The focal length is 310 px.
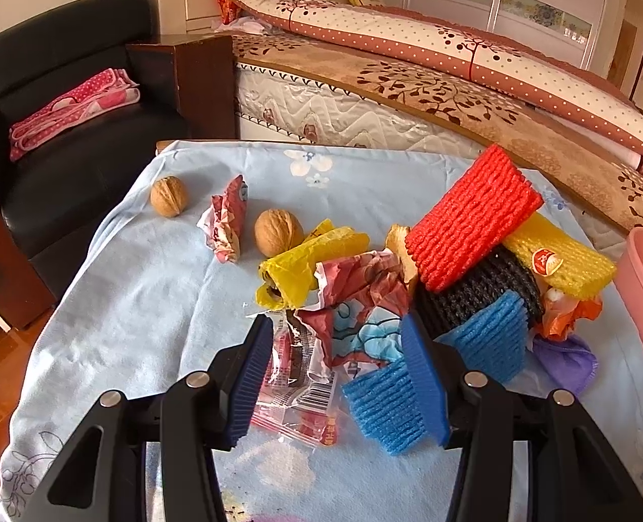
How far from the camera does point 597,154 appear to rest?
1.422 ft

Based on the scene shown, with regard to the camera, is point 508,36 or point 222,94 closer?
point 222,94

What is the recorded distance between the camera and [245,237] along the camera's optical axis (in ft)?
0.77

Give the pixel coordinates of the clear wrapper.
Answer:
[295,392]

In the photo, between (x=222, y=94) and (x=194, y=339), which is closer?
(x=194, y=339)

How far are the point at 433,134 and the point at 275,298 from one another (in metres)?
0.51

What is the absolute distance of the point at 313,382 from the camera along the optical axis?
5.29 inches

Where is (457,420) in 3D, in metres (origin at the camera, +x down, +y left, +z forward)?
(0.041, -0.033, 0.066)

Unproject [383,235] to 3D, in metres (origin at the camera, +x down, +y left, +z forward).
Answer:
(-0.020, -0.050, 0.250)

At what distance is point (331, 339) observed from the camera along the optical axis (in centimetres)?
13.6

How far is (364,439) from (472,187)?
0.15 meters

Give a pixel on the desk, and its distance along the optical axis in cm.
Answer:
(133,311), 17.9 cm

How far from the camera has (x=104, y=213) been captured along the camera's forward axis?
24.90 inches

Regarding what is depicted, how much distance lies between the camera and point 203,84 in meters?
0.68

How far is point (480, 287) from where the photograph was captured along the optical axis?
0.16m

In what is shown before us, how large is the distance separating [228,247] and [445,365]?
14.7 cm

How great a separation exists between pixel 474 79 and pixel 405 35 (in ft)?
0.72

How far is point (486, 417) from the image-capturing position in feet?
0.20

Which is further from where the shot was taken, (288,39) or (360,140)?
(288,39)
